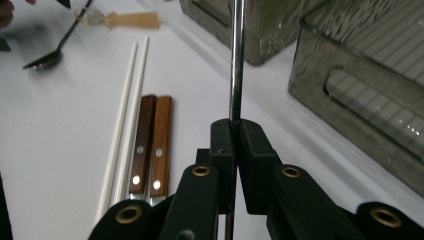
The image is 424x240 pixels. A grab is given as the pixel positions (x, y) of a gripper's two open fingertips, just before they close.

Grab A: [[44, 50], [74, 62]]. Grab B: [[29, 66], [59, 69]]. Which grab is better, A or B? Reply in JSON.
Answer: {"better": "B", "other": "slips"}

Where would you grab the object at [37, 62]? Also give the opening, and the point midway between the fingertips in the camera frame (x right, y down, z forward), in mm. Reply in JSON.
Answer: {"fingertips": [[32, 59], [67, 68]], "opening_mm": 67, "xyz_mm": [-210, -73, 279]}

